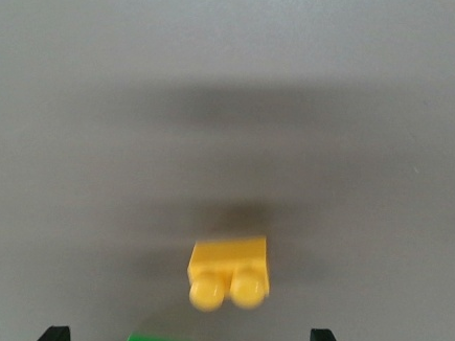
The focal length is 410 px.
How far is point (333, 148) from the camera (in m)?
0.312
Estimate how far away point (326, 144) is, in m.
0.311
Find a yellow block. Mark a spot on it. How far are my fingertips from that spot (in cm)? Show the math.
Where the fingertips would meet: at (192, 337), depth ≈ 16.4 cm
Yellow block: at (227, 269), depth ≈ 31.6 cm
Forward = object depth - fingertip depth = 31.6 - 16.4 = 15.2 cm
Right of the fingertips ≈ 1.8 cm
Down from the fingertips ≈ 0.4 cm
Total distance = √(forward² + right² + down²) = √(15.2² + 1.8² + 0.4²) = 15.3 cm
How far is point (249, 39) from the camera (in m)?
0.289
